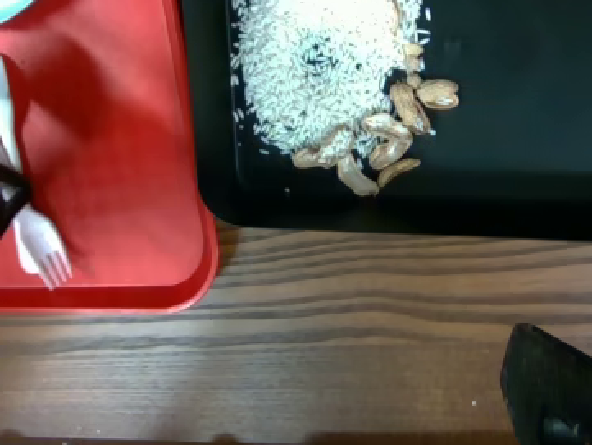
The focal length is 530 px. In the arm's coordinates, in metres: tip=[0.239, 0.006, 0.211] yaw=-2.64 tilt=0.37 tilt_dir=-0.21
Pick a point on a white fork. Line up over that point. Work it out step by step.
White fork: pixel (40, 242)
Going straight down, the gripper lands at: (358, 144)
Offset right in the image ~ -0.218 m
Offset up in the image ~ -0.082 m
Image right, in the arm's axes = (cos(yaw), sin(yaw)) = (cos(-2.64), sin(-2.64)) = (-0.877, -0.481)
Image up, in the arm's axes = (-sin(yaw), cos(yaw)) = (0.481, -0.877)
Move = offset right * image right + offset up * image up = -0.218 * (-0.877, -0.481) + (-0.082) * (0.481, -0.877) = (0.152, 0.177) m
Target = tip + move = (0.239, 0.006) + (0.152, 0.177) = (0.391, 0.183) m
Length of the move = sqrt(0.152**2 + 0.177**2) = 0.233 m
Already lined up (within 0.02 m)? 0.233 >= 0.02, so no
